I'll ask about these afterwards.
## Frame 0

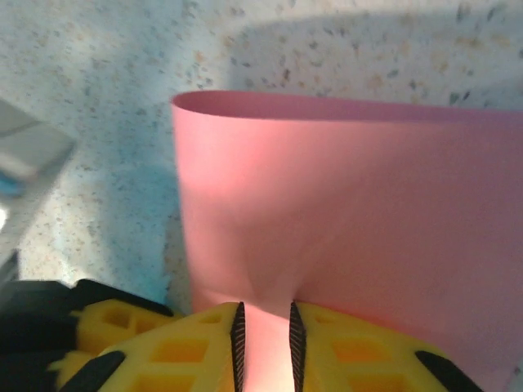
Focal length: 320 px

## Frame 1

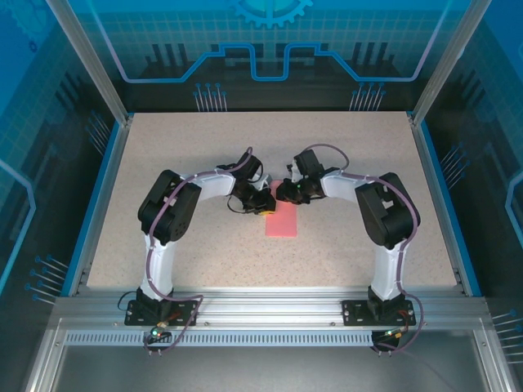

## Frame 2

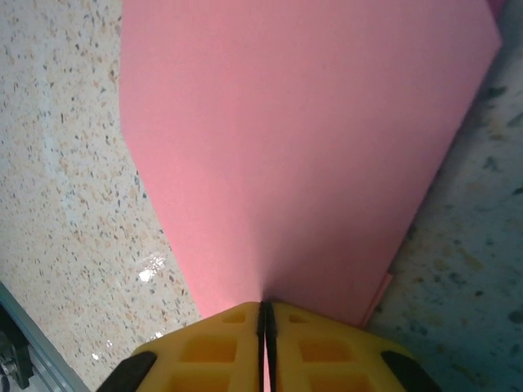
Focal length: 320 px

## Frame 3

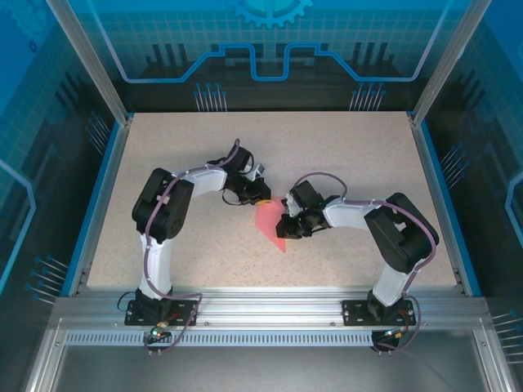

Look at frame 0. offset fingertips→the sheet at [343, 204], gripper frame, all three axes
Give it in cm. Right by 1.9 cm, up by 3.5 cm and forward by 0.3 cm.
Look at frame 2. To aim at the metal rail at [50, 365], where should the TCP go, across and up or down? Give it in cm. Left by 17.9 cm and down by 17.0 cm.
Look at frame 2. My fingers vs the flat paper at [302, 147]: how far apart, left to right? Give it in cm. Right by 0.8 cm.
